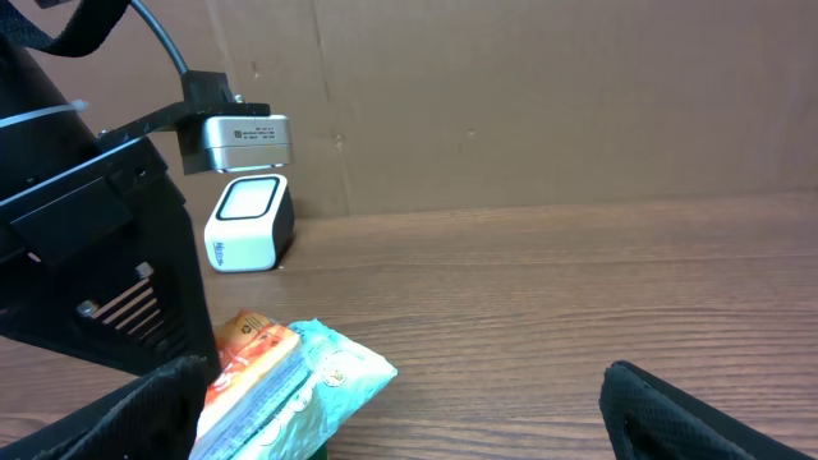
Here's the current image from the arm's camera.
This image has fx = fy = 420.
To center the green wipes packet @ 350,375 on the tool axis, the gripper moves 2.7 cm left and 7.6 cm down.
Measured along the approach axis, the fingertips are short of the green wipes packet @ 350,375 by 8.1 cm.
